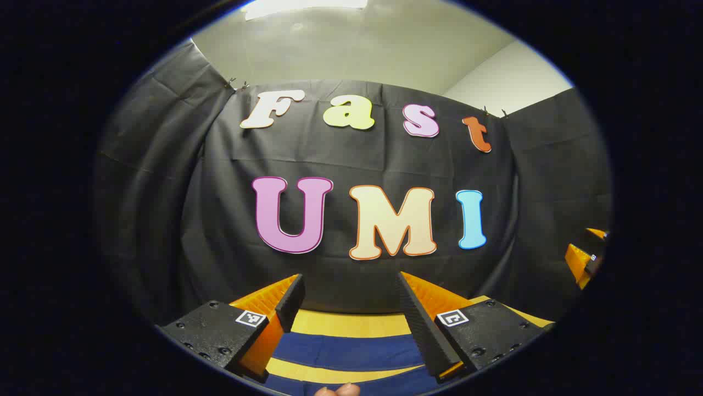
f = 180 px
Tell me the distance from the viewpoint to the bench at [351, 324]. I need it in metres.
Roughly 0.537 metres.
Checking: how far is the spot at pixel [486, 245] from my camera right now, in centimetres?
Roughly 55.9 centimetres.
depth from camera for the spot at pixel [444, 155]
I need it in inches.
Roughly 25.1 inches.
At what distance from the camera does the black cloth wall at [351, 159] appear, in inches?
Roughly 24.3 inches.
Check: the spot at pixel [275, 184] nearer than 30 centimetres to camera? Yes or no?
No.
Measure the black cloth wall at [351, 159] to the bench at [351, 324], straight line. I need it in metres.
Roughly 0.728 metres.
